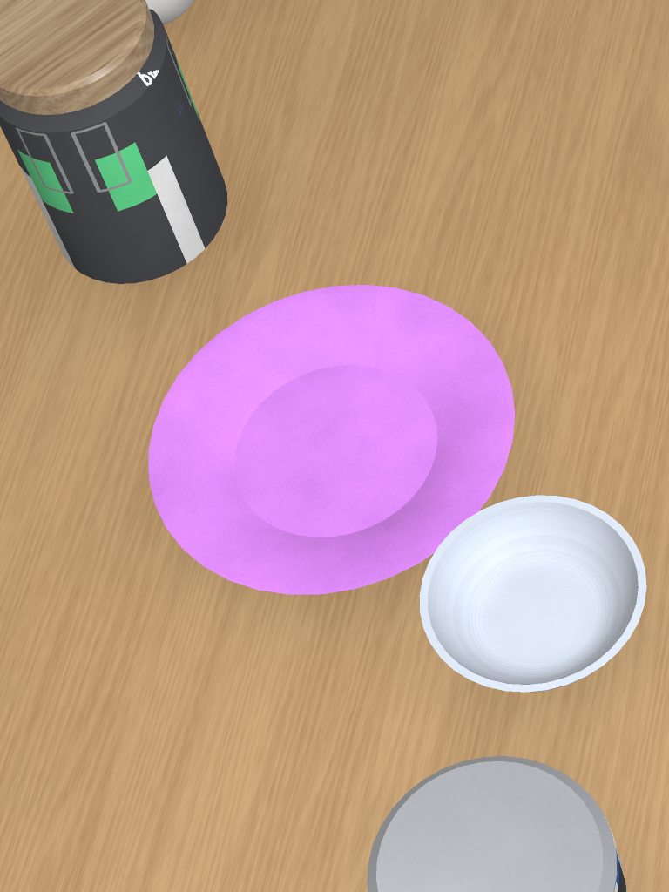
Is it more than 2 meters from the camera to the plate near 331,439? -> No.
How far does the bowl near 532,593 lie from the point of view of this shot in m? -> 0.924
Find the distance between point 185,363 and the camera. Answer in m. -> 1.029
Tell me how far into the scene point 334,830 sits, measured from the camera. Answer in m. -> 0.891
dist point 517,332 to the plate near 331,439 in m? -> 0.088
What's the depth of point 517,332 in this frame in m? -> 1.000
